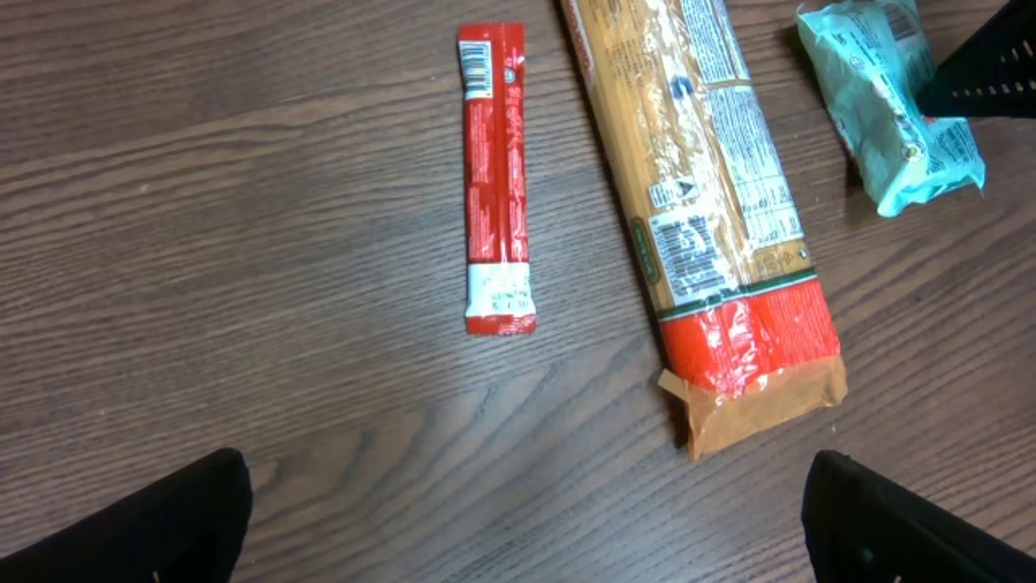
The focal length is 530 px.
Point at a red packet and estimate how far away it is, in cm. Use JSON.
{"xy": [502, 310], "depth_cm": 25.0}
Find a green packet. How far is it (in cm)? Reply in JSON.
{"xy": [915, 151], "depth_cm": 26.4}
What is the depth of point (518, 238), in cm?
25.3
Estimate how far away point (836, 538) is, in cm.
7.9
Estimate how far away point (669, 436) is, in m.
0.263
